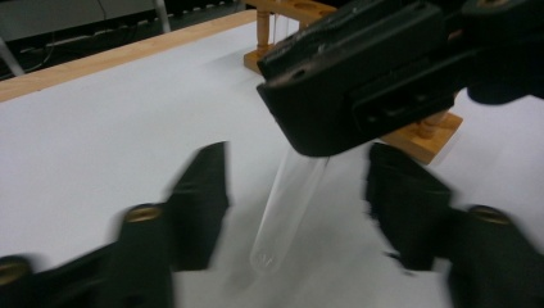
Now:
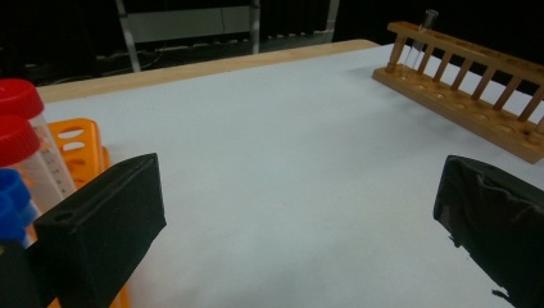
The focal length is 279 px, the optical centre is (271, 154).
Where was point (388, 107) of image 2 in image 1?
[256, 108]
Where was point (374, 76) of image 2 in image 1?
[245, 64]
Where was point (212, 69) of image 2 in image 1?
[28, 87]
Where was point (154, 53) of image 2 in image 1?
[45, 49]
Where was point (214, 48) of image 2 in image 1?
[121, 33]
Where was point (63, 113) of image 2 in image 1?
out of view
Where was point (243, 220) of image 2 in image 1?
out of view
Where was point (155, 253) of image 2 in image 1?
out of view
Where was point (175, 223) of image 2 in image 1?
out of view
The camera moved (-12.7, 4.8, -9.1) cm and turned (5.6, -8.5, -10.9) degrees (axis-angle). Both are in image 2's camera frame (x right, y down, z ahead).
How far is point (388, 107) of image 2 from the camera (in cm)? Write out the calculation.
Match in image 1: (256, 108)
Lens distortion: small
Corrected for the turn = (256, 108) rotated by (-5.6, 8.5, 10.9) degrees = (304, 137)
Disparity in x = 304 - 388 = -84 px
Pixels from centre = 304 - 271 = 33 px
Depth = (focal length × move right - pixels from centre × move ahead) / disparity = (279 × (-12.7) - 33 × (-9.1)) / (-84) = (-3543.3 - (-300.3)) / (-84) = -3243 / (-84) = 38.6 cm
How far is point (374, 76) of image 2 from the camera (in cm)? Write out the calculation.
Match in image 1: (245, 64)
Lens distortion: small
Corrected for the turn = (245, 64) rotated by (-5.6, 8.5, 10.9) degrees = (301, 94)
Disparity in x = 301 - 374 = -73 px
Pixels from centre = 301 - 271 = 30 px
Depth = (focal length × move right - pixels from centre × move ahead) / disparity = (279 × (-12.7) - 30 × (-9.1)) / (-73) = (-3543.3 - (-273)) / (-73) = -3270.3 / (-73) = 44.8 cm
